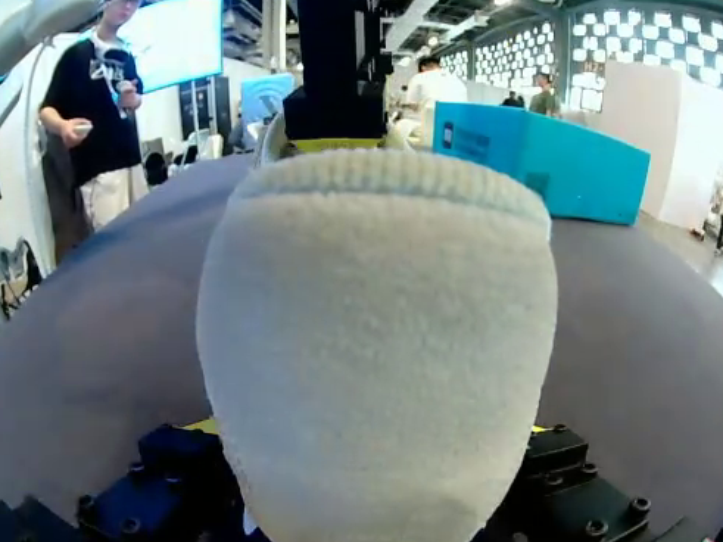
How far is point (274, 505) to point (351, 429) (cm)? That's roughly 2.8 cm.
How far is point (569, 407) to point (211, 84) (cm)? That's roughly 530.2 cm.
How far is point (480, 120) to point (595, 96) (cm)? That's roughly 608.7 cm.
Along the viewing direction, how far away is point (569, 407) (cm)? Somewhere near 12.9 cm.
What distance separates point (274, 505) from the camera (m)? I'd say 0.050 m.
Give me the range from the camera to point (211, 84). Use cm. Somewhere near 376.5 cm.
